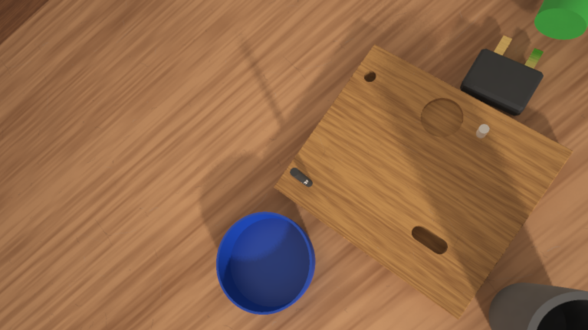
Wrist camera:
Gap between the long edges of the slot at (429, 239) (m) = 0.010
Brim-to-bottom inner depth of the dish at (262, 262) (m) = 0.017
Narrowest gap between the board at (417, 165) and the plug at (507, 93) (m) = 0.004
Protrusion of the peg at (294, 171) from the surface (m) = 0.039
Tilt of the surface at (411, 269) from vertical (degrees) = 90
